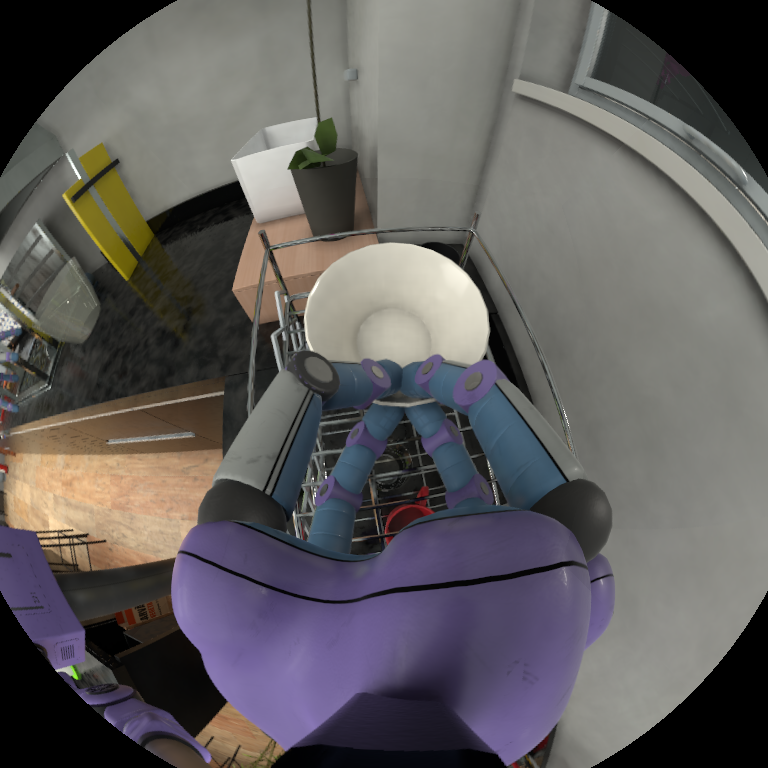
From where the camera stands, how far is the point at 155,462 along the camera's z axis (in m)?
1.281

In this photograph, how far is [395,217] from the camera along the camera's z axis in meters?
0.493

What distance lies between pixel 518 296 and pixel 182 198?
1448 mm

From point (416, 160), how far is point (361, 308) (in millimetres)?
394

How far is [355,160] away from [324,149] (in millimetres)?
63

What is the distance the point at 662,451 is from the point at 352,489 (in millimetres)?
318

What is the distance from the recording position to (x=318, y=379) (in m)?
0.094

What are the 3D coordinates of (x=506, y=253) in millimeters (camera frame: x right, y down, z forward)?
(231, -246, 417)

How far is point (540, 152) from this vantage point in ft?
0.756

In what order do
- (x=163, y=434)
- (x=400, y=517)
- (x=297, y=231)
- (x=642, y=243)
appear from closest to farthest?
1. (x=642, y=243)
2. (x=400, y=517)
3. (x=297, y=231)
4. (x=163, y=434)

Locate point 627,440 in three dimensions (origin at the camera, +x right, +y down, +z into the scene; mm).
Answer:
(294, 68, 215)

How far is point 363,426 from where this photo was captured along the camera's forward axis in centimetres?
16.3

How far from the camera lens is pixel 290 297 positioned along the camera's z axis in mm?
325

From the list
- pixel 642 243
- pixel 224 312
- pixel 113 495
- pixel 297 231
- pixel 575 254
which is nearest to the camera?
pixel 642 243

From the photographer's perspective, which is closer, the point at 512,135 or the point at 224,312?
the point at 512,135

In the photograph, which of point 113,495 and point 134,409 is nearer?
point 134,409

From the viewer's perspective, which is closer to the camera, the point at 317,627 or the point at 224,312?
the point at 317,627

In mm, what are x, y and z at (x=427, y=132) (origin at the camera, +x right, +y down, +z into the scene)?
(77, -447, 310)

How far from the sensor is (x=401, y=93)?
0.772 ft

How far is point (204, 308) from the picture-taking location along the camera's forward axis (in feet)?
2.041

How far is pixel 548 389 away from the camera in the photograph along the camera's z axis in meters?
0.377

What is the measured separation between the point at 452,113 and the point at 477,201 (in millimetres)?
215

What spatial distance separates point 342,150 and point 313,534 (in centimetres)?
62.9
